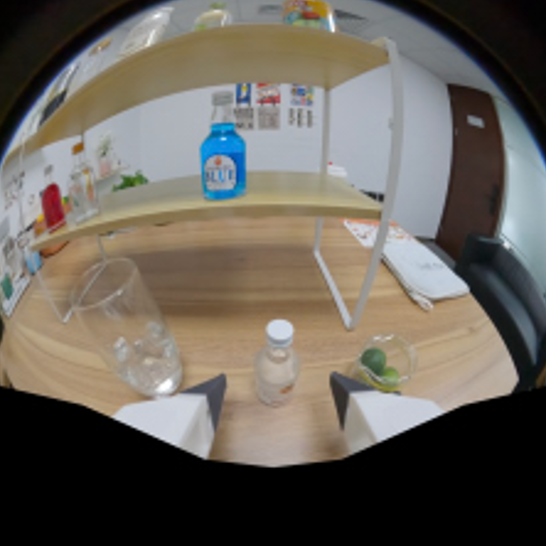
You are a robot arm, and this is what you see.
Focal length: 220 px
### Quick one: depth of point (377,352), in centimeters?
17.1cm

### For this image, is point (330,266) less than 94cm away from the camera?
yes

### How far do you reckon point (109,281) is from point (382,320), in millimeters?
326mm

